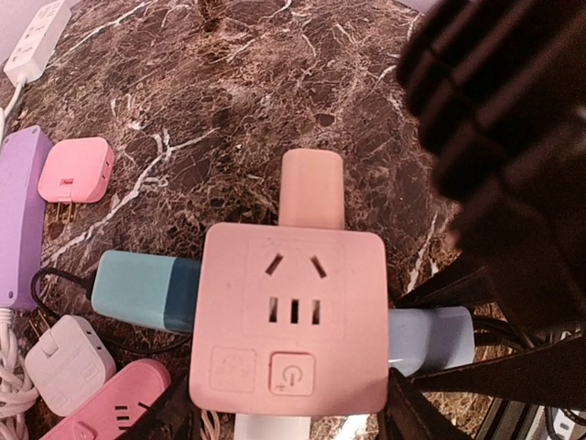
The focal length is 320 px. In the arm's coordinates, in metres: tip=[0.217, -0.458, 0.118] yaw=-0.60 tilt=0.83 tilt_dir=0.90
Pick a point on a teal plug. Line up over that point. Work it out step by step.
Teal plug: pixel (141, 289)
Where the gripper would land: (292, 388)
Gap right in the picture ≈ -0.053 m
Gap up in the picture ≈ 0.032 m
Picture right, in the arm's axes = (cos(yaw), sin(yaw)) = (cos(-0.60), sin(-0.60)) = (0.825, -0.565)
Picture up, in the arm's axes = (-sin(yaw), cos(yaw)) = (0.565, 0.825)
Move = gap right × picture right + gap up × picture up = -0.053 × (0.825, -0.565) + 0.032 × (0.565, 0.825) = (-0.026, 0.056) m
Target = tip + move = (0.217, -0.458) + (-0.026, 0.056) = (0.191, -0.402) m
Length of the move = √((-0.026)² + 0.056²) = 0.062 m
Lined up before moving (within 0.02 m)? 0.062 ≥ 0.02, so no
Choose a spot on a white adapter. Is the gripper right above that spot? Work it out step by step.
White adapter: pixel (70, 364)
Where the gripper would land: (292, 388)
Gap right in the picture ≈ -0.139 m
Gap up in the picture ≈ -0.009 m, after correcting for the viewing angle (in raw pixels, the point is above the landing spot)
Picture right, in the arm's axes = (cos(yaw), sin(yaw)) = (cos(-0.60), sin(-0.60)) = (0.825, -0.565)
Picture up, in the arm's axes = (-sin(yaw), cos(yaw)) = (0.565, 0.825)
Move = gap right × picture right + gap up × picture up = -0.139 × (0.825, -0.565) + (-0.009) × (0.565, 0.825) = (-0.120, 0.071) m
Target = tip + move = (0.217, -0.458) + (-0.120, 0.071) = (0.097, -0.387) m
Length of the move = √((-0.120)² + 0.071²) = 0.139 m
Lined up (within 0.02 m)? 0.139 ≥ 0.02, so no
